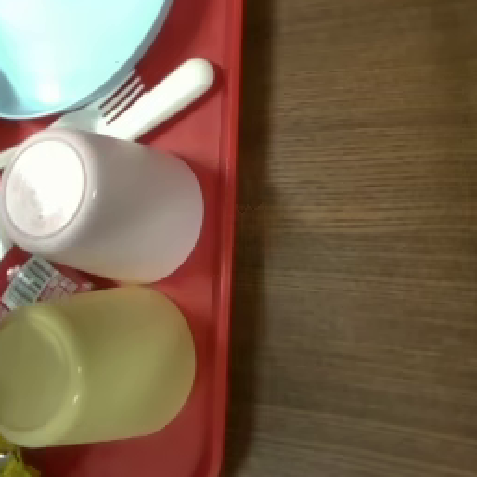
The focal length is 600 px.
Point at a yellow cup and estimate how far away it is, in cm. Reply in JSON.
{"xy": [86, 375], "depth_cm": 23.6}
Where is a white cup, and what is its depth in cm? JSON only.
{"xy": [99, 195], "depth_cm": 24.9}
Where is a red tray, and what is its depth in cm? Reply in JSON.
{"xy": [160, 464], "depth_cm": 30.0}
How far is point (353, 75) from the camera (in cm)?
30.5
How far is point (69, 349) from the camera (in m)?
0.237
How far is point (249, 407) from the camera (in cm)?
29.0
